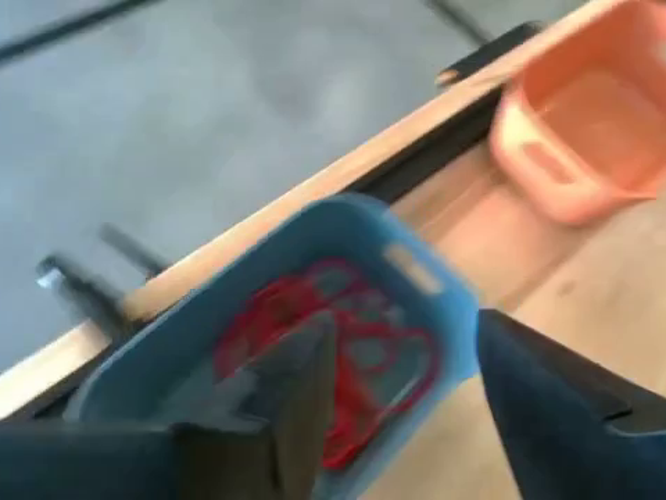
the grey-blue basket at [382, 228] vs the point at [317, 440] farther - the grey-blue basket at [382, 228]
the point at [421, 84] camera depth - 144cm
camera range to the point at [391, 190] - 26cm
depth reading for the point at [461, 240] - 27cm
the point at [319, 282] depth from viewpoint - 24cm
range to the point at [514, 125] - 25cm
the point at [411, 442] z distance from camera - 22cm
